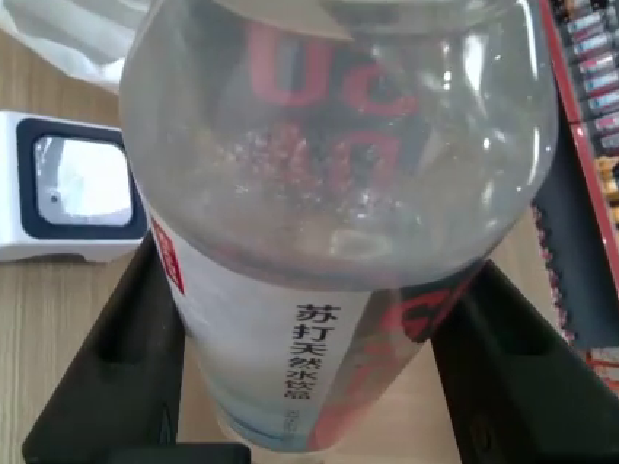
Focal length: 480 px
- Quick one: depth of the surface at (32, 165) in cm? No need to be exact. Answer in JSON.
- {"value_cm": 30}
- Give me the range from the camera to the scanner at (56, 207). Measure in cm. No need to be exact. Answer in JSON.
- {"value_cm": 31}
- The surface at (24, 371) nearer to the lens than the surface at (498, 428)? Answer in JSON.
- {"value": false}
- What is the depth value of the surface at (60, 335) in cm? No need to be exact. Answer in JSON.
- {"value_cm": 34}
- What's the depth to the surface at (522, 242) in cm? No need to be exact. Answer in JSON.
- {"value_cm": 44}
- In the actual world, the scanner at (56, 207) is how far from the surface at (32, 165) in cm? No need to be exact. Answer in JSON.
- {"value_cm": 3}
